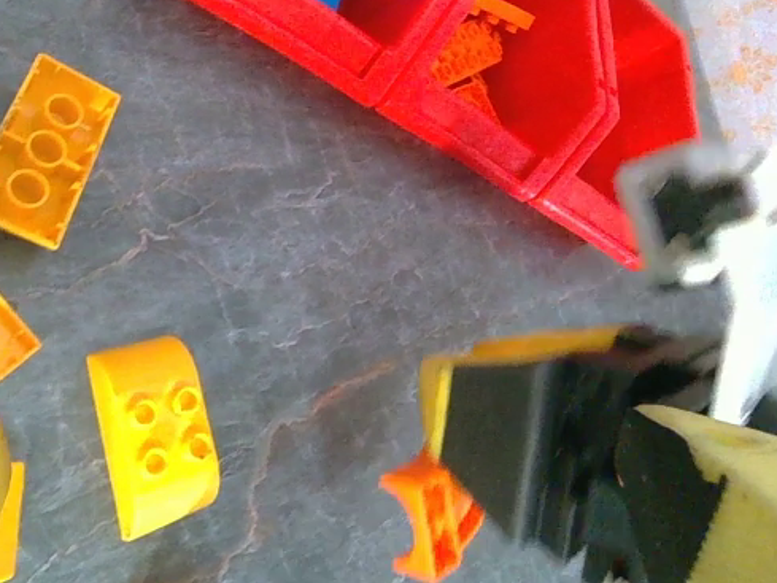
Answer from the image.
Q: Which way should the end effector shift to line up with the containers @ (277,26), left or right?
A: left
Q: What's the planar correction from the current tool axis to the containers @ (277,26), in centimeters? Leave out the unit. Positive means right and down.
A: (-1.5, -2.5)
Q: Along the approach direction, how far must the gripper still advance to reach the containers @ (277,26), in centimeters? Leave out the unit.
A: 21.5
